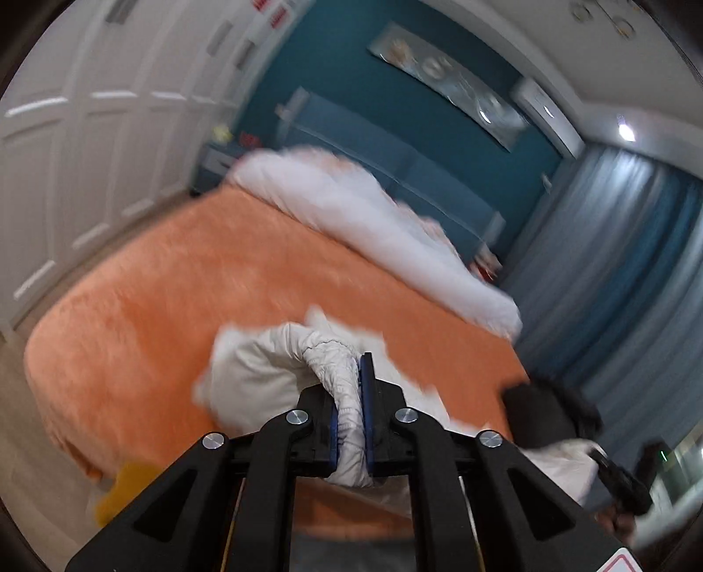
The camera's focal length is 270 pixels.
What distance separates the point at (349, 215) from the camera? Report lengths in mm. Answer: The distance between the lens and the point at (349, 215) is 1150 mm.
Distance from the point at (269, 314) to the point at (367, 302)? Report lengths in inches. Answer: The segment joining the point at (367, 302) and the point at (269, 314) has a length of 15.4 in.
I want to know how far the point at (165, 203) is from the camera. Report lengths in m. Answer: The camera is separated from the point at (165, 203) by 1.445 m.
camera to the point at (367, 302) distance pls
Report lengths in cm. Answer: Looking through the camera, the point at (367, 302) is about 92.7 cm away.
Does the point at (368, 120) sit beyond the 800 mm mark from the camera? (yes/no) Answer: yes
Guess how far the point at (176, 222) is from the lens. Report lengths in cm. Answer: Seen from the camera, the point at (176, 222) lies at a depth of 67.3 cm.
